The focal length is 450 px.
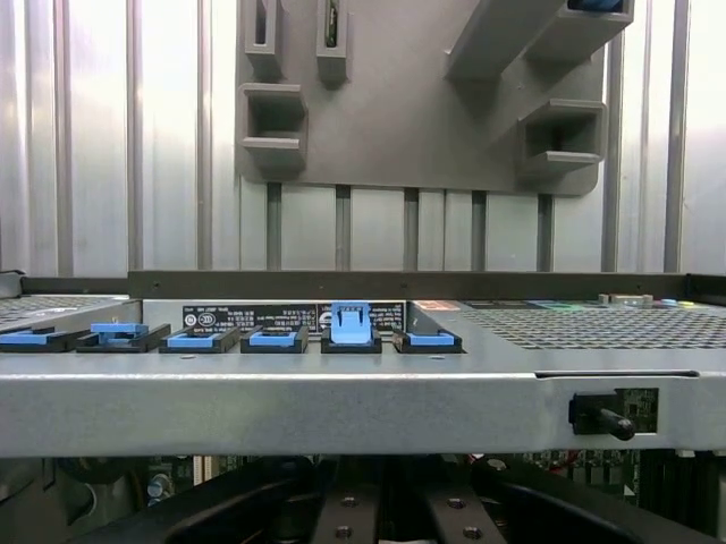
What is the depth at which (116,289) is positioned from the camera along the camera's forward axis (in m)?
0.251

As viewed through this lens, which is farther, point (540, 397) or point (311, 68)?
point (311, 68)

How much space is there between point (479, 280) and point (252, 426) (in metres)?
0.180

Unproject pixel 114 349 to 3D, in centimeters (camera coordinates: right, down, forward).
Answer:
(-6.1, 1.8, 10.9)

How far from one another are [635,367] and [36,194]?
11.74 inches

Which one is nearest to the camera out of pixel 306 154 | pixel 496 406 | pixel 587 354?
pixel 496 406

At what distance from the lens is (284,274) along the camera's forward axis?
0.243 m

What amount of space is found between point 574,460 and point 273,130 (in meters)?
0.249

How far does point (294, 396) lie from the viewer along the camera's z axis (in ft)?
0.297

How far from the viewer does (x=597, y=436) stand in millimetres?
95

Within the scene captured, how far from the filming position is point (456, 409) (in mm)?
92

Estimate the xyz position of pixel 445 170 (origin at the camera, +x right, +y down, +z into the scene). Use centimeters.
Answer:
(4.8, -6.2, 25.8)

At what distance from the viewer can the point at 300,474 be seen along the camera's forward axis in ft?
0.304

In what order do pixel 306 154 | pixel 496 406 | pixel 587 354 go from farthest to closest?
1. pixel 306 154
2. pixel 587 354
3. pixel 496 406

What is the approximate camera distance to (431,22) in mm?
252

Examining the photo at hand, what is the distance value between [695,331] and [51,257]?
0.313 metres

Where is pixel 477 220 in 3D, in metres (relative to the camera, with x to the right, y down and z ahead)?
(0.068, -0.034, 0.264)

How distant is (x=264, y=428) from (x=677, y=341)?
0.124 meters

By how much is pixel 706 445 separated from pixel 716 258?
0.752 ft

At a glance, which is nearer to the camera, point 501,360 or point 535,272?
point 501,360

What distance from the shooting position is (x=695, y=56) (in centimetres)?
26.6

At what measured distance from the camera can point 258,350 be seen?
0.364ft

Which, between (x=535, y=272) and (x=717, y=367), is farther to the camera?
(x=535, y=272)
